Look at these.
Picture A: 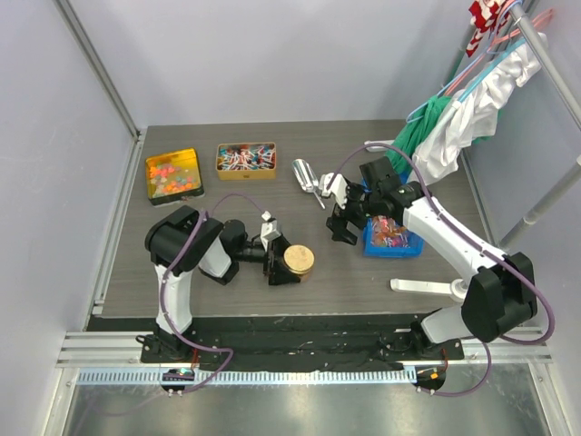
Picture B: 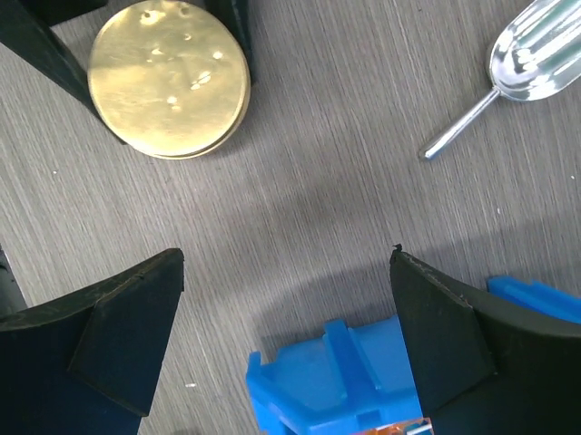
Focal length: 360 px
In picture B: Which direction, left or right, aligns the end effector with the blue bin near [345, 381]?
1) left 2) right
2
